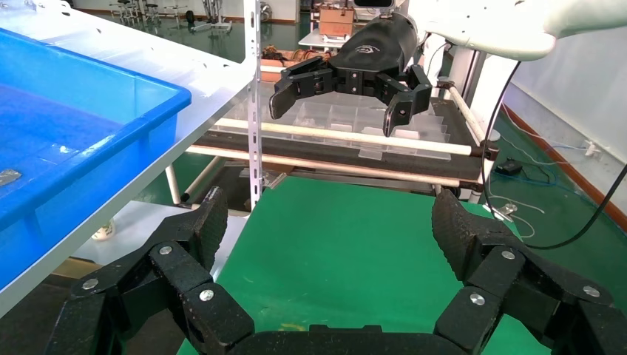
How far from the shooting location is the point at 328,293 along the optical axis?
0.55 meters

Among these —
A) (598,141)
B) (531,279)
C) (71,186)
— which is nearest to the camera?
(531,279)

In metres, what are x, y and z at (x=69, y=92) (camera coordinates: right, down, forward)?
(-0.308, -0.111, 0.400)

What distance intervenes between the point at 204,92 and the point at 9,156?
284 millimetres

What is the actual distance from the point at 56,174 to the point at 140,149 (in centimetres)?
10.2

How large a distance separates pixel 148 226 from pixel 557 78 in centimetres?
316.9

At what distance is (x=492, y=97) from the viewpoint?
148.7 cm

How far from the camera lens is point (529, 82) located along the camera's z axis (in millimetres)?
2951

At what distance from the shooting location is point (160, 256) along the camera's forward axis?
10.6 centimetres

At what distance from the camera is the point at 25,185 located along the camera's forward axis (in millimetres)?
204

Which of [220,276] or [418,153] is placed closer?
[220,276]

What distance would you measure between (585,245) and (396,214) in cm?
180.1

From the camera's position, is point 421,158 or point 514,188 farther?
point 514,188

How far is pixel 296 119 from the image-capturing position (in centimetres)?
115.8

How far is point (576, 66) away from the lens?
8.017ft

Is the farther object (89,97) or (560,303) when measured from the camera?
(89,97)

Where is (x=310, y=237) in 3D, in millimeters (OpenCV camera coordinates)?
(-8, 114, 664)

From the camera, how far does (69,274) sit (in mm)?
655

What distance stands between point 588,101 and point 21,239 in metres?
3.10

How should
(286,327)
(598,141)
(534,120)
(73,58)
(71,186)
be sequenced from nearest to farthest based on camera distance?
(71,186)
(73,58)
(286,327)
(598,141)
(534,120)

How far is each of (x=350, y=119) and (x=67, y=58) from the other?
925mm

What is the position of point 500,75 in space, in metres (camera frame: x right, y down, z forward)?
(0.849, -0.483, 1.457)

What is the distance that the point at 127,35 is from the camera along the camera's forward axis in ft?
2.07
